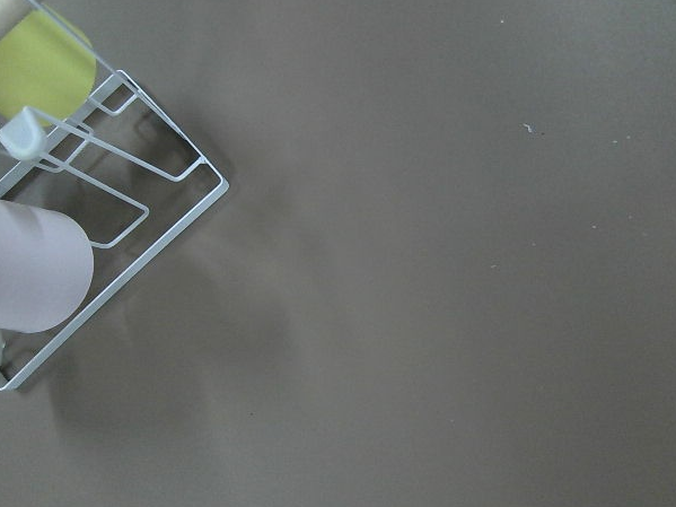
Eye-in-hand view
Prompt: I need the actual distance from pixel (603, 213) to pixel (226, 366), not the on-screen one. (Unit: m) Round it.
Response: 0.29 metres

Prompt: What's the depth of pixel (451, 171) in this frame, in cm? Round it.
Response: 39 centimetres

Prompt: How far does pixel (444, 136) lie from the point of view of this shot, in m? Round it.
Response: 0.39 metres

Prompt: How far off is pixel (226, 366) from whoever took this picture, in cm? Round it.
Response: 38 centimetres

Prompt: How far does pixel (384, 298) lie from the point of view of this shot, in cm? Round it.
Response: 38 centimetres

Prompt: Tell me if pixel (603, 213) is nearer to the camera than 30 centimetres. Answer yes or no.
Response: No

